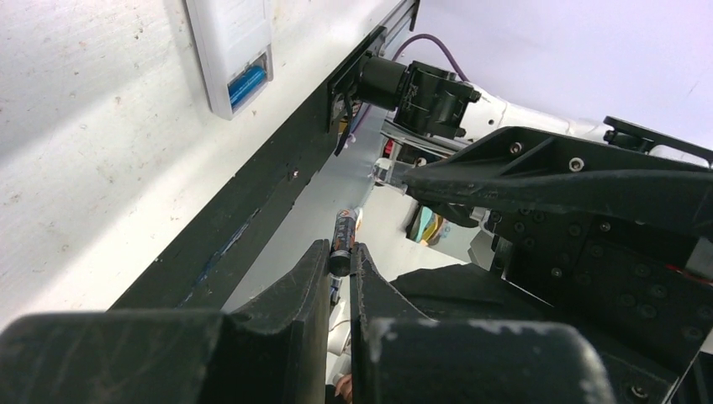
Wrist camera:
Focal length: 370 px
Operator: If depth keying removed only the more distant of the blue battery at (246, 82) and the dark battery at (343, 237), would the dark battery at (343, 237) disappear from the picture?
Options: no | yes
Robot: no
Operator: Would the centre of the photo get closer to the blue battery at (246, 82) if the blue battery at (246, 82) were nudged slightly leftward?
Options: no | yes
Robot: no
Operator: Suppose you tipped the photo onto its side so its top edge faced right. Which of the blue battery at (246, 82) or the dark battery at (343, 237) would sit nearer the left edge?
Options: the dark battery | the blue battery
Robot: the dark battery
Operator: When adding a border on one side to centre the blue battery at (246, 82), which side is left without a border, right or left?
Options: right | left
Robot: right
